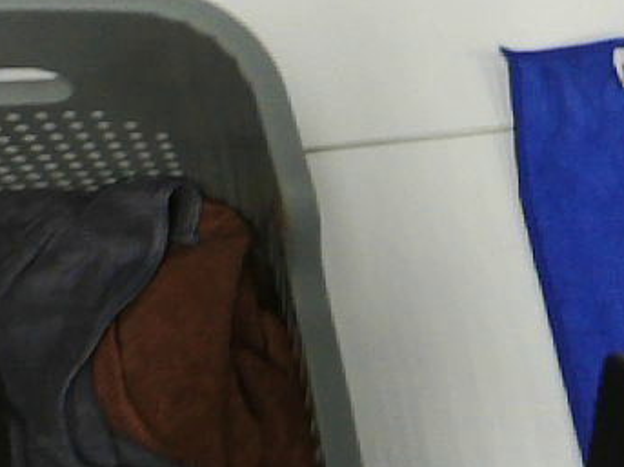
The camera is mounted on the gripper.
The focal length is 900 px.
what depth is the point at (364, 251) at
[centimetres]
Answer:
Roughly 43.5 cm.
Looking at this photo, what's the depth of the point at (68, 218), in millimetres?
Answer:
Its depth is about 396 mm.
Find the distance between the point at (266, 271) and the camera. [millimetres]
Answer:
Somewhere near 398 mm.
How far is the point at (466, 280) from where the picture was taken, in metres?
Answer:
Looks like 0.433 m.
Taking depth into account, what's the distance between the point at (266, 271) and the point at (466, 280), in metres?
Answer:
Roughly 0.101 m.
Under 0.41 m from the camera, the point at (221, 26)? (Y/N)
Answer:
Y
